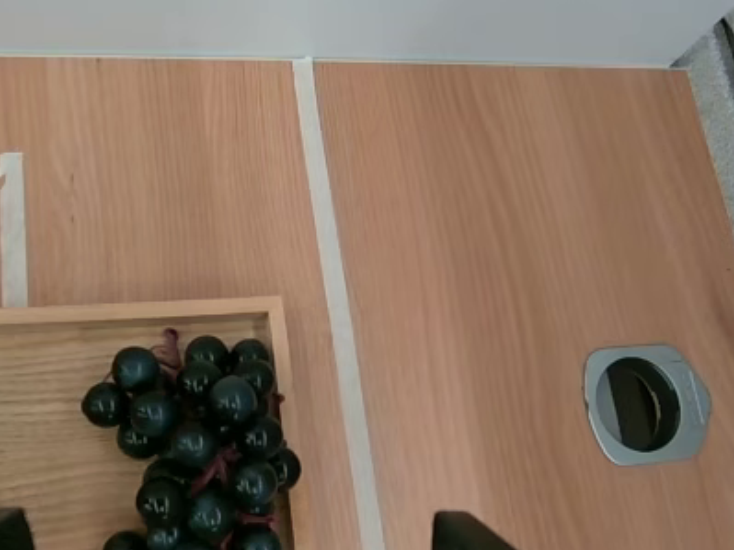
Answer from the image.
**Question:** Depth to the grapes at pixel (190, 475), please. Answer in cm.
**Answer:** I'd estimate 29.5 centimeters.

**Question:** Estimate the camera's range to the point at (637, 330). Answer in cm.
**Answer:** 43.4 centimeters.

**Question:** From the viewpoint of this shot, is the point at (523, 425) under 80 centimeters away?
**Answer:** Yes.

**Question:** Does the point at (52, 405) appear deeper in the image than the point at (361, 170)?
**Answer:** No.

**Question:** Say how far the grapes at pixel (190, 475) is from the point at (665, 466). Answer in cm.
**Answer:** I'd say 27.0 centimeters.

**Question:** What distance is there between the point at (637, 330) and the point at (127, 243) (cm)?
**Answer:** Approximately 29.7 centimeters.

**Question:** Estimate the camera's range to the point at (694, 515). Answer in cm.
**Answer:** I'd estimate 40.2 centimeters.

